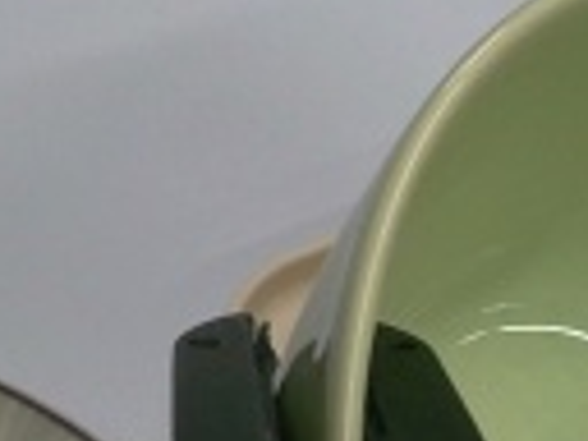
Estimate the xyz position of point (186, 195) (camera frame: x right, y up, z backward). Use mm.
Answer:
(-27, 6, -243)

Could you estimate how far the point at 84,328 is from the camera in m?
0.217

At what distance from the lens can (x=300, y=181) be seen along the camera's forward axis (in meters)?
0.255

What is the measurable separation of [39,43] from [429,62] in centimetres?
10.7

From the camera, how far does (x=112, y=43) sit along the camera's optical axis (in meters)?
0.259

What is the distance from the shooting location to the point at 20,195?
229 millimetres

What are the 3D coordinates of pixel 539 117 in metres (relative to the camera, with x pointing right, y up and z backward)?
(0.024, 0.010, -0.105)

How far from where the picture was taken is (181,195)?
0.795ft

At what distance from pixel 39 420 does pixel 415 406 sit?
108 millimetres

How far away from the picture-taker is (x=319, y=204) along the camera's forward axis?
253 millimetres

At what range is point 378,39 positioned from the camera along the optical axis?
0.944 feet

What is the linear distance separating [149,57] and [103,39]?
0.013 m

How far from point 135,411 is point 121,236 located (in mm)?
43

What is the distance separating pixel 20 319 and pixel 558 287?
0.399ft

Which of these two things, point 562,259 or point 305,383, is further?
point 562,259

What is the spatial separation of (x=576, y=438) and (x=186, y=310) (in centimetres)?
10.4

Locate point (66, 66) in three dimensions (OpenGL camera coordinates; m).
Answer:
(-0.057, 0.038, -0.251)

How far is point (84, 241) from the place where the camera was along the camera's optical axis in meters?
0.228

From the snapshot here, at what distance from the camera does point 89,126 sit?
0.244m
